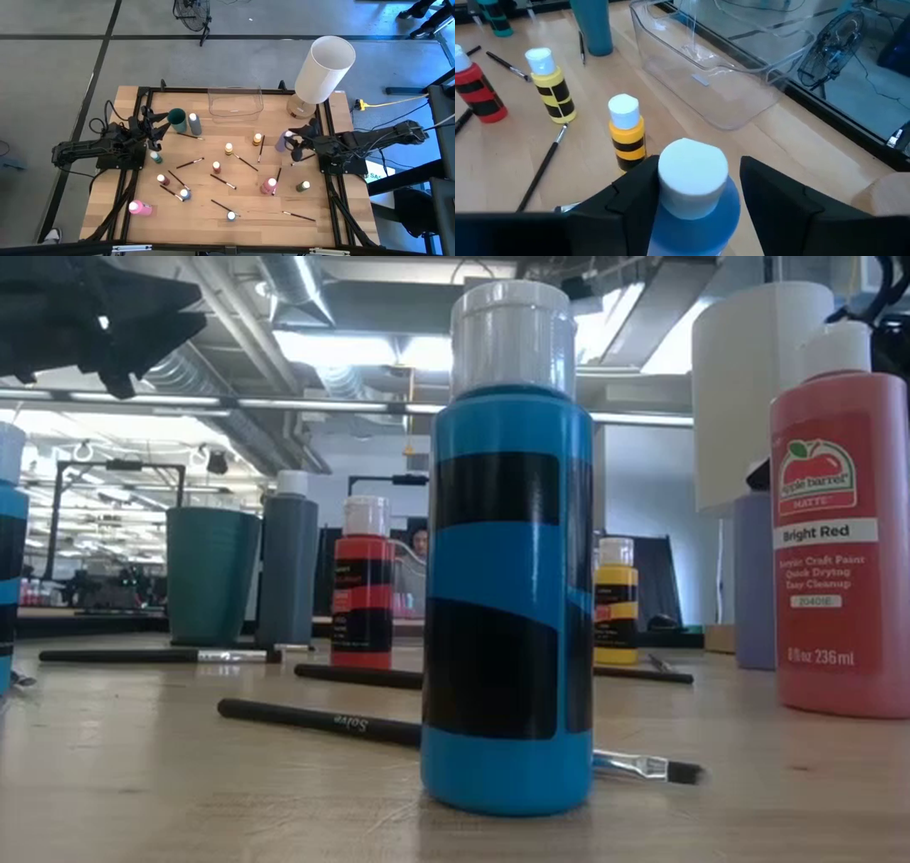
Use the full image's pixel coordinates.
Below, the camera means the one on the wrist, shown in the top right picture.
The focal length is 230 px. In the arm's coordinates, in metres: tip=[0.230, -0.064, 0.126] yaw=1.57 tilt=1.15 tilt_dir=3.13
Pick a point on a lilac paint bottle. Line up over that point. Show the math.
Lilac paint bottle: at (693, 206)
Where the gripper would land: (703, 164)
Offset right in the picture ≈ -0.006 m
Offset up in the picture ≈ -0.024 m
Picture right, in the arm's axes = (cos(yaw), sin(yaw)) = (cos(1.57), sin(1.57)) = (0.001, 1.000)
Picture up, in the arm's axes = (-sin(yaw), cos(yaw)) = (-1.000, 0.001)
Move = offset right × picture right + offset up × picture up = -0.006 × (0.001, 1.000) + (-0.024) × (-1.000, 0.001) = (0.024, -0.006) m
New position = tip + move = (0.230, -0.064) + (0.024, -0.006) = (0.254, -0.070) m
Distance to move = √(0.024² + (-0.006)²) = 0.025 m
Lined up before the move (within 0.02 m)? 0.025 ≥ 0.02, so no
